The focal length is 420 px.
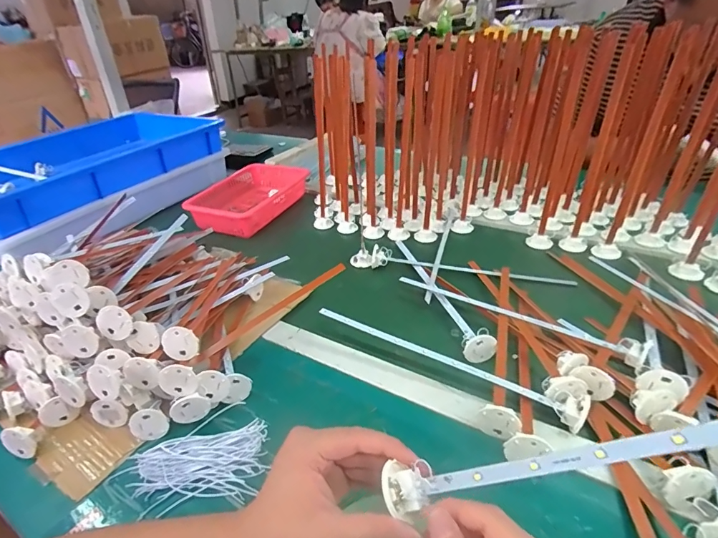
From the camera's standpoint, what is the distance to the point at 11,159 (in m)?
0.979

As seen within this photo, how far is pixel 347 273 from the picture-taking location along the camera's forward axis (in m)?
0.701

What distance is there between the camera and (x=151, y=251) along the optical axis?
60.2cm

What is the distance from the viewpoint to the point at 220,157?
1063mm

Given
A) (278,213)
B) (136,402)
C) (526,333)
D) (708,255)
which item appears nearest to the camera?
(136,402)

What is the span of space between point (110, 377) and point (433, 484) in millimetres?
317

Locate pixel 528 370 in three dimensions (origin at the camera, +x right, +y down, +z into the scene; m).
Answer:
(0.187, 0.113, 0.495)

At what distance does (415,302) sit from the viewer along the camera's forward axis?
0.604 metres

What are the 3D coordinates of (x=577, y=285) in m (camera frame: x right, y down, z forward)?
(0.308, 0.023, 0.642)

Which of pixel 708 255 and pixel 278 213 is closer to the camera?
pixel 708 255

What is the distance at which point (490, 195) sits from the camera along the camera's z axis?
0.850m

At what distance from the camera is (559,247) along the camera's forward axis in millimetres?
726

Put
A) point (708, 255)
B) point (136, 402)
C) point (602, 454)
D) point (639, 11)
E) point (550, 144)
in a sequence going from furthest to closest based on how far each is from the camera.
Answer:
point (639, 11), point (550, 144), point (708, 255), point (136, 402), point (602, 454)

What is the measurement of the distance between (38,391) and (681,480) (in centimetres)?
61.5

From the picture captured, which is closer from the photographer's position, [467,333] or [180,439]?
[180,439]

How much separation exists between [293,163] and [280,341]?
0.626 meters

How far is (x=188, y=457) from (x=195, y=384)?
69mm

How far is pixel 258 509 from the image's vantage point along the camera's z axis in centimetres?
27.7

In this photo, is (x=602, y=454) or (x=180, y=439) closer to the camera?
(x=602, y=454)

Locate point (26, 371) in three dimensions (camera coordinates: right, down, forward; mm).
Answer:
(-408, 126, 473)

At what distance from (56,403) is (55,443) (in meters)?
0.043

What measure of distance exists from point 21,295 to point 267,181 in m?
0.644

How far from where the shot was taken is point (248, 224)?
32.35 inches
